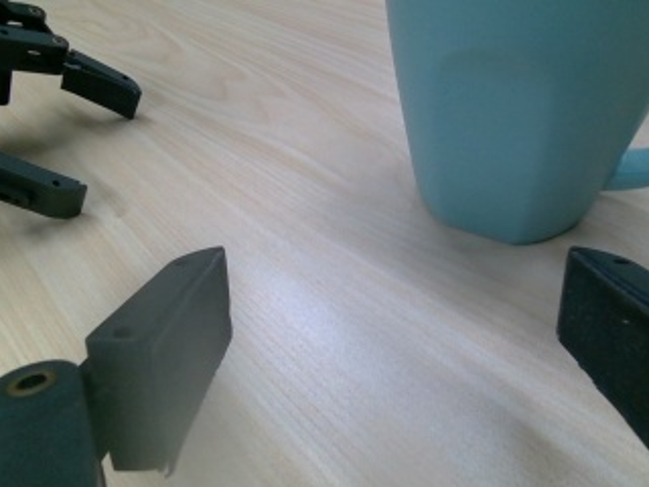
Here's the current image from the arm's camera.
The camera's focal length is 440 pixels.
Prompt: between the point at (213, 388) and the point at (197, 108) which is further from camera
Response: It would be the point at (197, 108).

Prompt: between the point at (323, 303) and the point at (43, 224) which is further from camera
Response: It would be the point at (43, 224).

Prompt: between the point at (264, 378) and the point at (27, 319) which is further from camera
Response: It would be the point at (27, 319).

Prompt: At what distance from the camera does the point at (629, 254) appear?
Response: It's about 14.9cm away.

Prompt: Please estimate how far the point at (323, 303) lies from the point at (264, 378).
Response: Looks like 3.3cm.

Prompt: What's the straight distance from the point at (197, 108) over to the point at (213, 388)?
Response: 17.7cm or so.

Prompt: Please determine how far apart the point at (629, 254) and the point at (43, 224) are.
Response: About 25.6cm.

